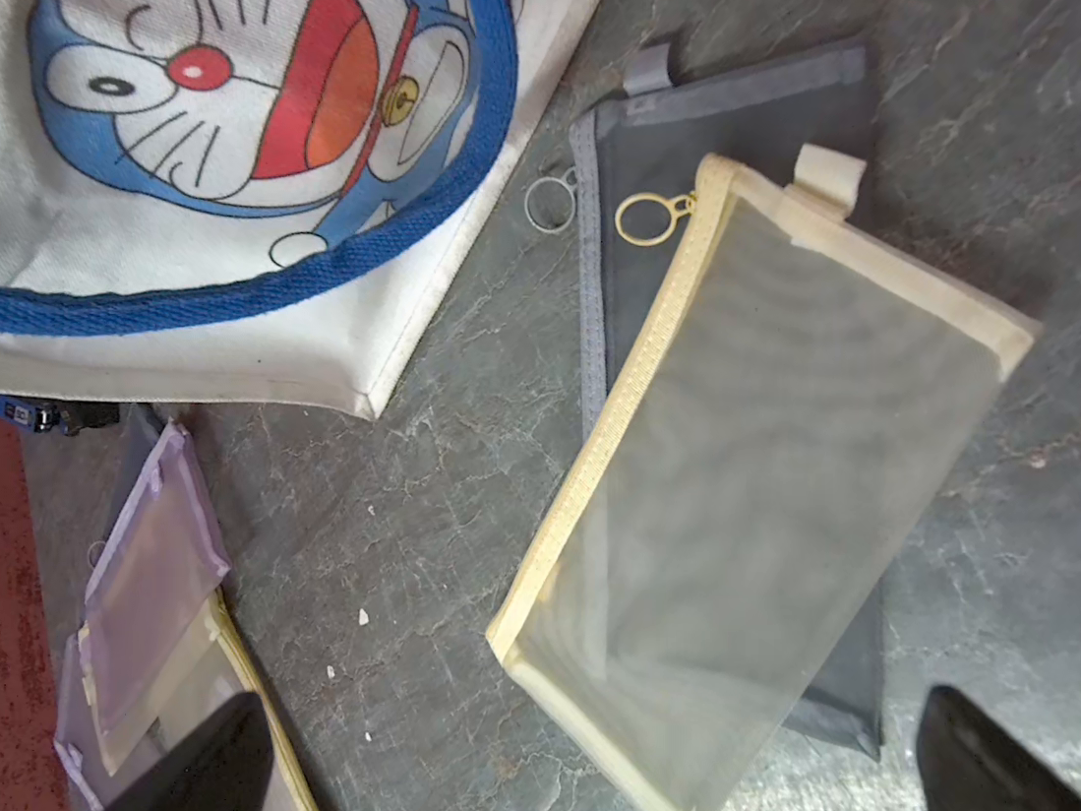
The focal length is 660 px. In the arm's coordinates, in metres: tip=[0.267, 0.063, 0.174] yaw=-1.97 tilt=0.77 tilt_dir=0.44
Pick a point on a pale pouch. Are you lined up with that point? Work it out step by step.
Pale pouch: at (819, 364)
Going straight down, the gripper lands at: (866, 528)
Error right in the image: about -0.016 m
Error up in the image: about 0.053 m
Image right, in the arm's axes = (cos(yaw), sin(yaw)) = (cos(-1.97), sin(-1.97)) = (-0.389, -0.921)
Image up, in the arm's axes = (-sin(yaw), cos(yaw)) = (0.921, -0.389)
Move = error right * image right + error up * image up = -0.016 * (-0.389, -0.921) + 0.053 * (0.921, -0.389) = (0.055, -0.006) m
Goal = tip + move = (0.267, 0.063) + (0.055, -0.006) = (0.322, 0.057) m
Length of the move = sqrt(0.055^2 + (-0.006)^2) = 0.055 m
Lined up (within 0.02 m)? 0.055 >= 0.02, so no
